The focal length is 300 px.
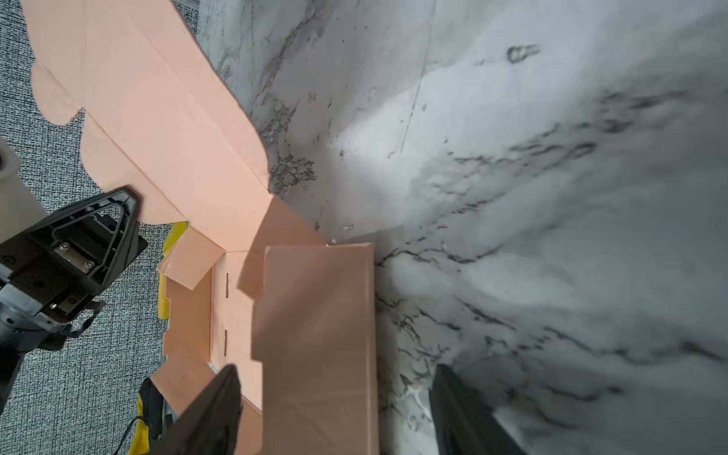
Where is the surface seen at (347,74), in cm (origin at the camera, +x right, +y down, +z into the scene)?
(-0.9, -7.4, 15.2)

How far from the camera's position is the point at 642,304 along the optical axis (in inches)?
2.59

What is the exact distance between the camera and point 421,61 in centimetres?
11.3

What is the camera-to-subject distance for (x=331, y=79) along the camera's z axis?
163mm

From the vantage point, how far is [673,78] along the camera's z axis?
6.3 cm

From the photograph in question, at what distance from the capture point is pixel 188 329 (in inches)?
10.22

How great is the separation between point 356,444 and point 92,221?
252 millimetres

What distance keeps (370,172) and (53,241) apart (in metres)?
0.253

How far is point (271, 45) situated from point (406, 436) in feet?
0.865

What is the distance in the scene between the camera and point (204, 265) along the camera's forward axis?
23.7 cm

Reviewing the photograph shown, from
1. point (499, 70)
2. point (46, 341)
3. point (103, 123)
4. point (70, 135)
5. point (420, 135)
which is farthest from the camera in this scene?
point (70, 135)

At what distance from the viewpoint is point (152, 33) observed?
3.95 inches

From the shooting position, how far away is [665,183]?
64 mm

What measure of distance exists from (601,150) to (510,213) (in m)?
0.024

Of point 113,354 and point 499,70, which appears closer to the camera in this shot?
point 499,70

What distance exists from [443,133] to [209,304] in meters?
0.260

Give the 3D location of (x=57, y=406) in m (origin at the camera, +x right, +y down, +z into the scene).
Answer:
(-0.613, 0.334, 0.561)

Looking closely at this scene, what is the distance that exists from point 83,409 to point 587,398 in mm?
880

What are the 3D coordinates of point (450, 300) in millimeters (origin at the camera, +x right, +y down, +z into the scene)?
(27, 22, 100)

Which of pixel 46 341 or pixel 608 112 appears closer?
pixel 608 112

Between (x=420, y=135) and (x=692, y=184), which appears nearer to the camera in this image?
(x=692, y=184)

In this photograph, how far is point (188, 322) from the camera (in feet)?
0.854

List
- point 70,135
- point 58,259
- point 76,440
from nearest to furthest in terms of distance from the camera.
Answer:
1. point 58,259
2. point 70,135
3. point 76,440
